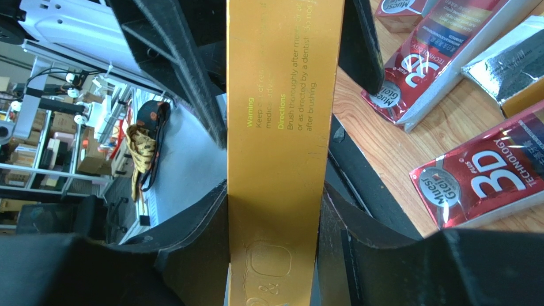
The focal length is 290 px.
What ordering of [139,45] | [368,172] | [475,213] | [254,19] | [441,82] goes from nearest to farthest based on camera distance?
[254,19] → [139,45] → [475,213] → [441,82] → [368,172]

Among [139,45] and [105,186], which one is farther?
[105,186]

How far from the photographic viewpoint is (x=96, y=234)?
339.7 cm

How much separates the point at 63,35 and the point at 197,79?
0.403 meters

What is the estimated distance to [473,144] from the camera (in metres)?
0.220

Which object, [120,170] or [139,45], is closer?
[139,45]

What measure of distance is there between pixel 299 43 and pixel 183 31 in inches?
1.77

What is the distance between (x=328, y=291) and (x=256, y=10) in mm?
103

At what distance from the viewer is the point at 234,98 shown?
0.357ft

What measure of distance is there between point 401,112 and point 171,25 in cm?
23.3

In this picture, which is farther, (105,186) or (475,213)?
(105,186)

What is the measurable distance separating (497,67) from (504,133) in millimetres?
53

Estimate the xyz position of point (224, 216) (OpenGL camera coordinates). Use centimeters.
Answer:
(-2.0, -2.7, -12.1)

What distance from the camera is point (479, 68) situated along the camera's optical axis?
226mm

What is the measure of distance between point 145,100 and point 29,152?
3.786 m

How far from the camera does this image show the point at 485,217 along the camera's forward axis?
0.682 ft

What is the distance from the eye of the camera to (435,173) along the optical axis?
0.775 feet

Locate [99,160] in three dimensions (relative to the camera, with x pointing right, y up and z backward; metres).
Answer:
(-2.208, -0.090, -3.626)

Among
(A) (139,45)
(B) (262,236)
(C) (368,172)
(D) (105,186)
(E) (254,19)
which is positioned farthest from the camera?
(D) (105,186)

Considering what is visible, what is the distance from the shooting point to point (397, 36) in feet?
1.091

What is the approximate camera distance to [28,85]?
633mm

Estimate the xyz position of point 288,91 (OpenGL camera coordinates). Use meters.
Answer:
(0.006, 0.023, -0.107)

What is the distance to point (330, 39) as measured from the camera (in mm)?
100
